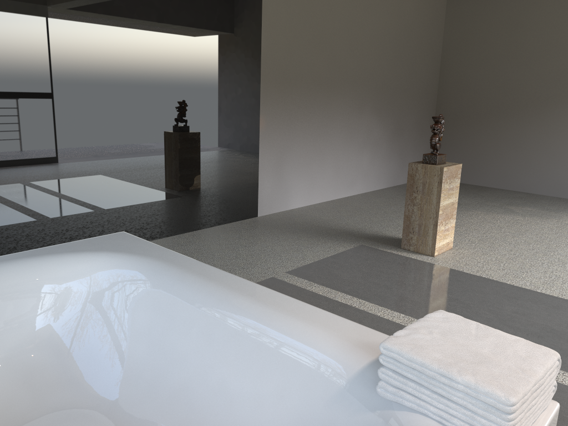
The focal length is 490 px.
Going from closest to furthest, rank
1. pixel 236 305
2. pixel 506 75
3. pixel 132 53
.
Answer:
pixel 236 305
pixel 132 53
pixel 506 75

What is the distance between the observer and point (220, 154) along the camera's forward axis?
171 inches

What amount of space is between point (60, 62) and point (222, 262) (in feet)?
5.58

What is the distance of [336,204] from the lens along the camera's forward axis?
5496mm

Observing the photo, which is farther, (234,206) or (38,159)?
(234,206)

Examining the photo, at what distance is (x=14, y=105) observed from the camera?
304cm

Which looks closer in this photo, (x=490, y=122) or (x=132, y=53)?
(x=132, y=53)

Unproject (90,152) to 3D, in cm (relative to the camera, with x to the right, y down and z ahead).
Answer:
(-136, -39, 345)

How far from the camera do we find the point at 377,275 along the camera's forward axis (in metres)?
3.36

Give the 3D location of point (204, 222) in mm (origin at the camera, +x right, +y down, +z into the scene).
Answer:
(-702, 124, 4337)

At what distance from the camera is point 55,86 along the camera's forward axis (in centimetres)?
319

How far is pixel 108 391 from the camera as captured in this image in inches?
73.5

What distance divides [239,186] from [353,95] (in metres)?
1.96

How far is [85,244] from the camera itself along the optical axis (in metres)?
2.20

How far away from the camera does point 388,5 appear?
586 cm

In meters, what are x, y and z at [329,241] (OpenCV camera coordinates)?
(0.38, 0.28, 4.11)

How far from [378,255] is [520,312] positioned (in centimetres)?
116

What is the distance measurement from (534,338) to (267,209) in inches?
113

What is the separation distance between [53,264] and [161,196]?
1.98m

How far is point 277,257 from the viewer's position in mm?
3657

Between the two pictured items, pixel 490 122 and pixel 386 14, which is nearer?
pixel 386 14

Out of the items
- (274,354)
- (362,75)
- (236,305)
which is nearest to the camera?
(274,354)

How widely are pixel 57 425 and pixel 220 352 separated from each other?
2.14 ft
